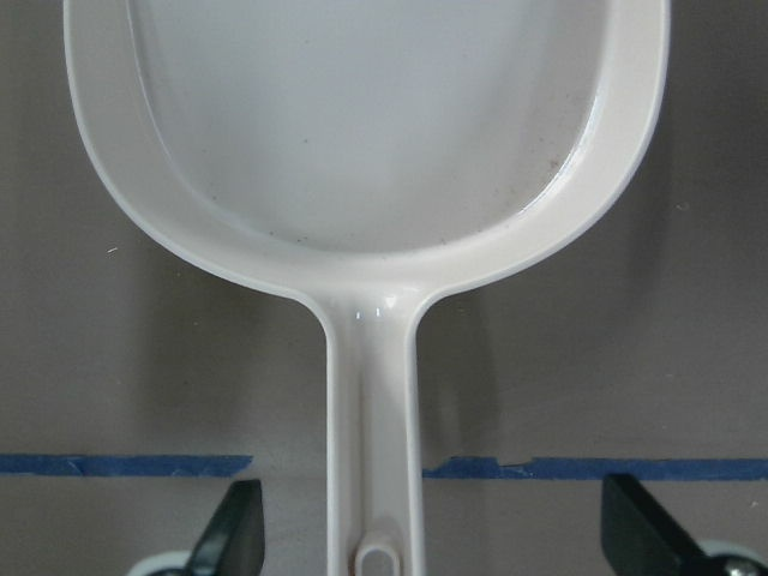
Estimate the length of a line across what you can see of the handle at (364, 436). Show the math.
Actual size ~ 2.9 cm
Edge pixels: (328, 437), (418, 435)
Size in the image = sqrt((418 - 328)**2 + (437 - 435)**2) = 90 px
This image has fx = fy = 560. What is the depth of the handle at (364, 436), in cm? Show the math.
Distance from the camera = focal length * actual size / size in the image = 560 * 2.9 / 90 = 18.0 cm
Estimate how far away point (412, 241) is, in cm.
24.4
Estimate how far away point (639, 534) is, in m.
0.124
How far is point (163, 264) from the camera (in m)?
0.250
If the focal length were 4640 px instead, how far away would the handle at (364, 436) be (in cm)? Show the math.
Distance from the camera = focal length * actual size / size in the image = 4640 * 2.9 / 90 = 149.5 cm
